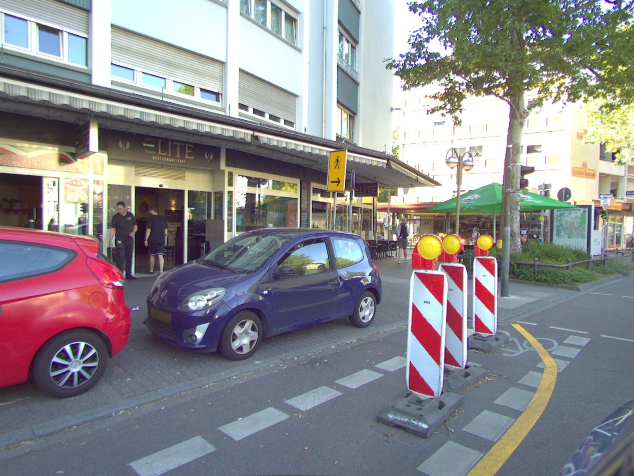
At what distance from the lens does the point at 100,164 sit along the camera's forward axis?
8653mm

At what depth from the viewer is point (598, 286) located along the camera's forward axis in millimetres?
10705

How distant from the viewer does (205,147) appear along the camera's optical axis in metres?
10.4

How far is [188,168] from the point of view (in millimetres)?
10896

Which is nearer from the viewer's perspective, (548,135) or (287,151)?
(287,151)

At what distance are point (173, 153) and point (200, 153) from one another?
2.51 feet

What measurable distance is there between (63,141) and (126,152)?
1295 mm

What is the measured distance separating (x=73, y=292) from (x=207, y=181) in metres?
8.33

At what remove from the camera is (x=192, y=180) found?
1102 centimetres

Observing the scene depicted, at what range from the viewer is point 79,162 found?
27.3 feet

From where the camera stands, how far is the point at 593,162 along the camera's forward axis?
3199cm

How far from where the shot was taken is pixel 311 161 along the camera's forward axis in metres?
13.5

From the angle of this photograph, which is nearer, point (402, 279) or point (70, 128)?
point (70, 128)

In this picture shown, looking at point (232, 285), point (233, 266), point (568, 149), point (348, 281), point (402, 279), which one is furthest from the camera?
point (568, 149)

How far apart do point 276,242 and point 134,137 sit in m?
6.01

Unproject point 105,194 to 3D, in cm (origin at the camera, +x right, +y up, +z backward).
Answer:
(-486, 95, -871)

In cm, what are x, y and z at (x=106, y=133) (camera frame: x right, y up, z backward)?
(-481, 230, -864)

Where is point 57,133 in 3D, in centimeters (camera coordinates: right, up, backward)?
(-552, 213, -799)

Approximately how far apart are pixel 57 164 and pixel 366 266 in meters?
6.82

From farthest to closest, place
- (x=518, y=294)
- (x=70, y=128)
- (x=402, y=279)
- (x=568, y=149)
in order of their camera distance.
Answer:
1. (x=568, y=149)
2. (x=402, y=279)
3. (x=518, y=294)
4. (x=70, y=128)

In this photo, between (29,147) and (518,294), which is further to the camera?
(518,294)

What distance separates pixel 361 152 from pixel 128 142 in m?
6.47

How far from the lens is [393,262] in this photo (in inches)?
634
